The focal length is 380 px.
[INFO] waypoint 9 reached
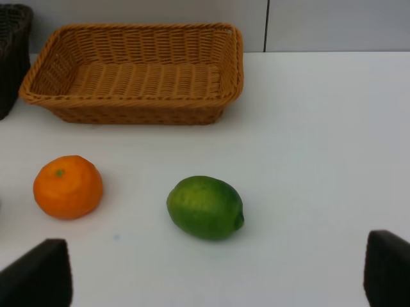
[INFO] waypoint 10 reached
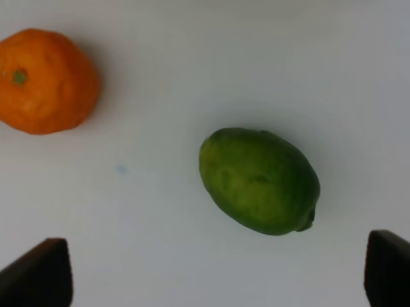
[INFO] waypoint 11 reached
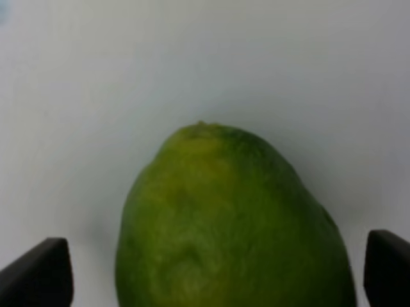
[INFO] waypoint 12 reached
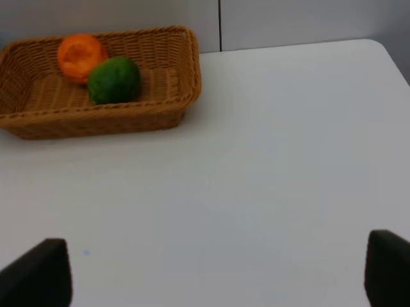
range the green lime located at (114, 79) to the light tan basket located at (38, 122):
11.2 centimeters
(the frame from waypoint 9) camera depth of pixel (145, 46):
63.3 centimeters
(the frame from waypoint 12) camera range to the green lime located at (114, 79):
52.5 centimeters
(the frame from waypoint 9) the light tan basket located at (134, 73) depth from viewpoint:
63.3 centimeters
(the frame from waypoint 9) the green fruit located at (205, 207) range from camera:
38.5 centimeters
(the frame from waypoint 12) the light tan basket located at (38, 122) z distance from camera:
48.3 centimeters
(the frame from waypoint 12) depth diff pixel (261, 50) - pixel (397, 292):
57.6 centimeters
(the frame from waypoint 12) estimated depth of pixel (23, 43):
60.3 centimeters
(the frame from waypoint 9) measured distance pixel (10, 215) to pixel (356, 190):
40.9 centimeters
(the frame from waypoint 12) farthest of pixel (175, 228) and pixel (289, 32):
Pixel (289, 32)
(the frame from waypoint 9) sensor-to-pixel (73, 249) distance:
42.3 centimeters
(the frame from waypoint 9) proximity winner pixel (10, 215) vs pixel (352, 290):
Pixel (352, 290)
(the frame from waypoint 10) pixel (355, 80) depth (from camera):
29.1 centimeters
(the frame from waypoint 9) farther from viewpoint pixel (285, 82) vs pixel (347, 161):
Pixel (285, 82)
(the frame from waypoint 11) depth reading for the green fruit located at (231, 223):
8.4 centimeters
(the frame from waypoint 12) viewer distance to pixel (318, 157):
49.7 centimeters
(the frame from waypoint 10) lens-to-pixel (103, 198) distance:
29.4 centimeters
